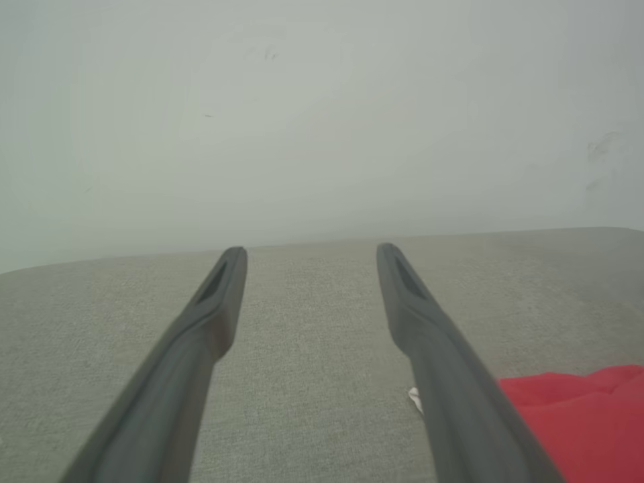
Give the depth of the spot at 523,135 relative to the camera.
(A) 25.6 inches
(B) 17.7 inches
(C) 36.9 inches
(A)
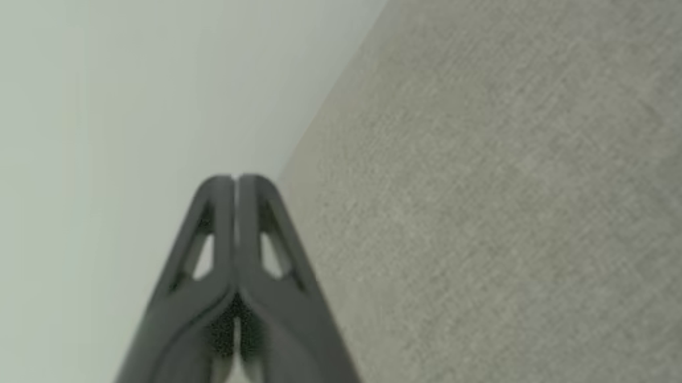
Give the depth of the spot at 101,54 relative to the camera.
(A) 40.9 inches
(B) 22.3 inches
(B)
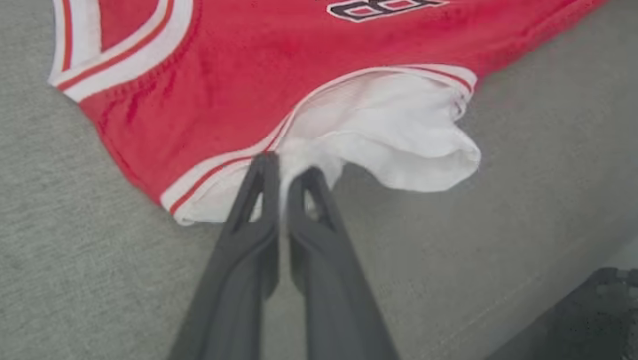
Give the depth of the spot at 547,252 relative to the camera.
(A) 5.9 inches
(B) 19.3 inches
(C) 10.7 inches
(C)
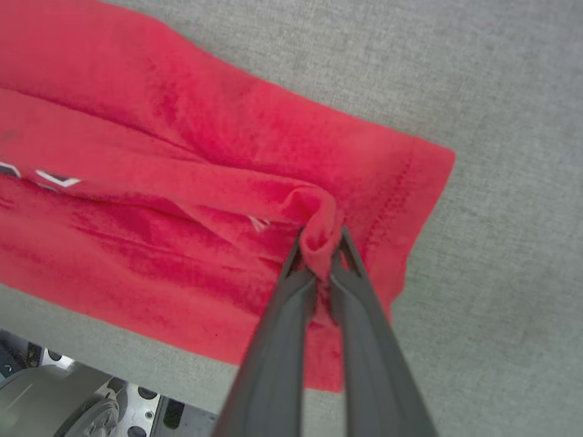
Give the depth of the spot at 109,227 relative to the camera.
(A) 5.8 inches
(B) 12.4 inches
(A)
